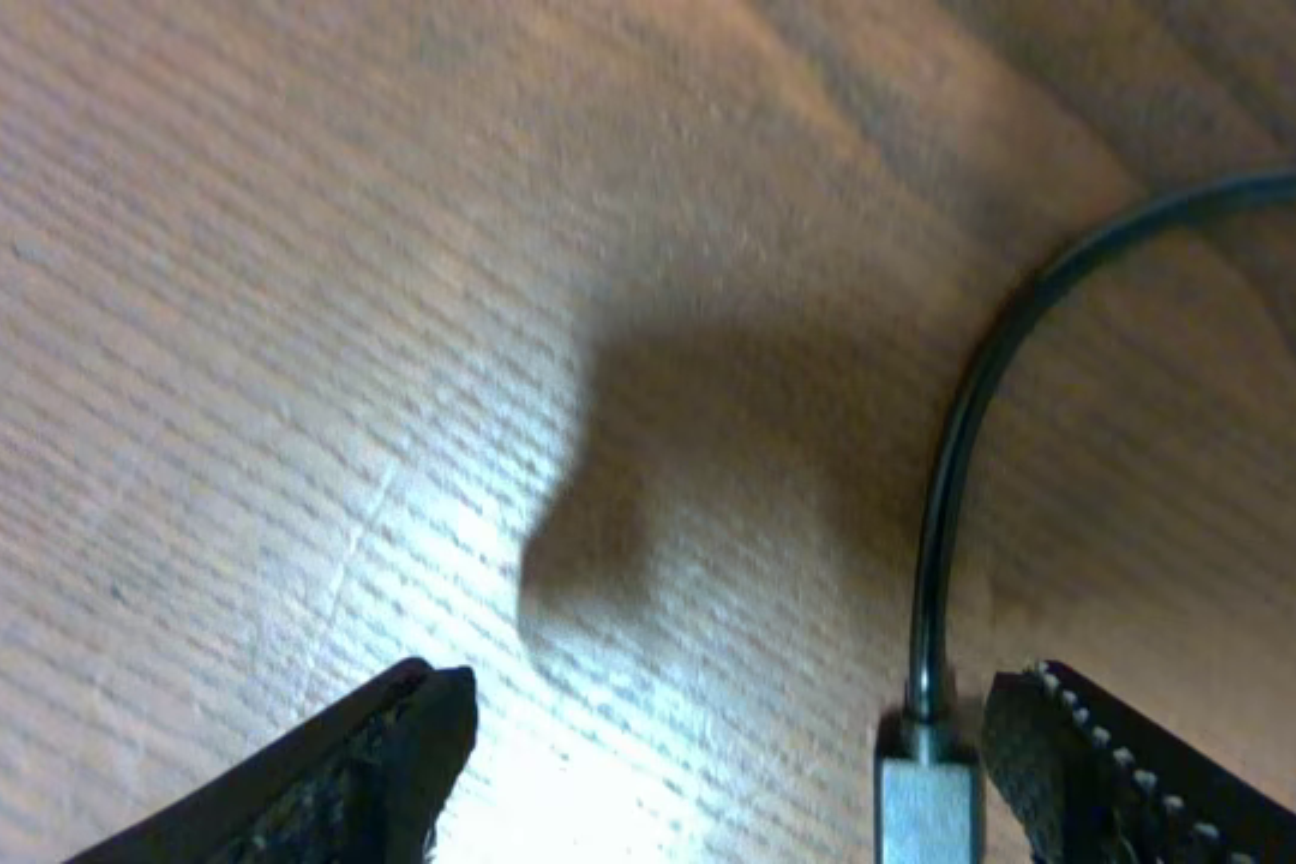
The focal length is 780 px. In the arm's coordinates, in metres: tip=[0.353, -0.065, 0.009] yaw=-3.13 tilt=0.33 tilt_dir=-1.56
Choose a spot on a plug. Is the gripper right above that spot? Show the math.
Plug: pixel (927, 754)
Where the gripper would land: (726, 647)
Error right in the image ≈ 0.029 m
Error up in the image ≈ -0.015 m
Image right, in the arm's axes = (cos(yaw), sin(yaw)) = (cos(-3.13), sin(-3.13)) = (-1.000, -0.012)
Image up, in the arm's axes = (-sin(yaw), cos(yaw)) = (0.012, -1.000)
Move = error right × image right + error up × image up = 0.029 × (-1.000, -0.012) + (-0.015) × (0.012, -1.000) = (-0.029, 0.015) m
New position = tip + move = (0.353, -0.065) + (-0.029, 0.015) = (0.324, -0.050) m
Distance to move = √((-0.029)² + 0.015²) = 0.033 m
Lined up (within 0.02 m)? 0.033 ≥ 0.02, so no
